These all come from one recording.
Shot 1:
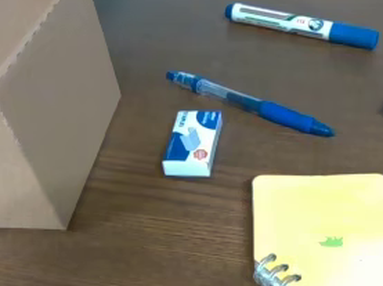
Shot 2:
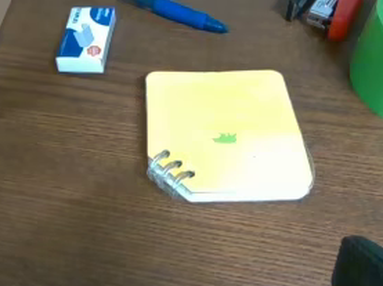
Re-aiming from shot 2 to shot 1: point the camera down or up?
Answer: up
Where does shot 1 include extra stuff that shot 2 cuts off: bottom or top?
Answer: top
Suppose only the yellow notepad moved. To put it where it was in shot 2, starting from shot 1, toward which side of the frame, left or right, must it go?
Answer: left
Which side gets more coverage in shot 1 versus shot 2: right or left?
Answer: left
